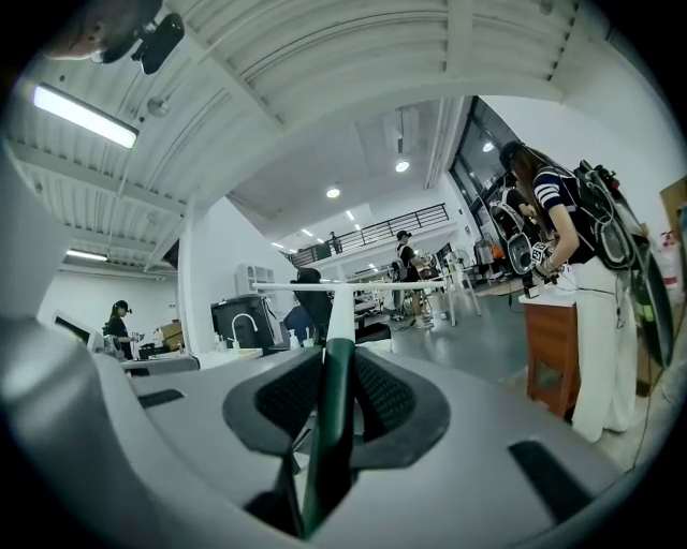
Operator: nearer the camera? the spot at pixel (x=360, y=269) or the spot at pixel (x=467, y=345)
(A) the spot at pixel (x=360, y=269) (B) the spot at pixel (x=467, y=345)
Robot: B
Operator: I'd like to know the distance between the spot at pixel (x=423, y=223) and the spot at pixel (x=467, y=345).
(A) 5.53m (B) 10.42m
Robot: A
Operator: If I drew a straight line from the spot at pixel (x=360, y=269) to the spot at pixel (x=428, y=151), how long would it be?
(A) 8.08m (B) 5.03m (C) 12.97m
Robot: B
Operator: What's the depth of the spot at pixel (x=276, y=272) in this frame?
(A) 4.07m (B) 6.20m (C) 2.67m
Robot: A
